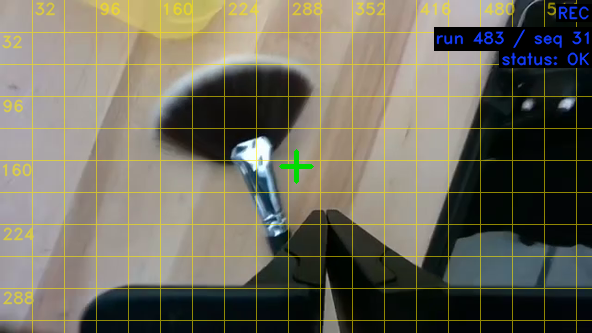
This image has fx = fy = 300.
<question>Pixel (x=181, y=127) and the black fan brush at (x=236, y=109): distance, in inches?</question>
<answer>1.0</answer>
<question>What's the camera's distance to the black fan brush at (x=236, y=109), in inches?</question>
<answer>5.4</answer>
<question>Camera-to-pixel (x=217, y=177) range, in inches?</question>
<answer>5.4</answer>
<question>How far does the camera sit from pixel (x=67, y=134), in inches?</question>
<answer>4.6</answer>
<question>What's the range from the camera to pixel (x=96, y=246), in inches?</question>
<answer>4.9</answer>
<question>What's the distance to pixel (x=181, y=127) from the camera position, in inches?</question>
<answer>5.1</answer>
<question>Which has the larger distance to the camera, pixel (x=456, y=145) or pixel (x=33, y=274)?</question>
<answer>pixel (x=456, y=145)</answer>
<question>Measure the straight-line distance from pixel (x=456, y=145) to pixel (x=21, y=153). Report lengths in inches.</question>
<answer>8.5</answer>
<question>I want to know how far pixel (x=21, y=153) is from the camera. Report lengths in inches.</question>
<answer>4.5</answer>
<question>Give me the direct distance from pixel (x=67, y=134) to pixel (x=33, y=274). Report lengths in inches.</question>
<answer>2.3</answer>
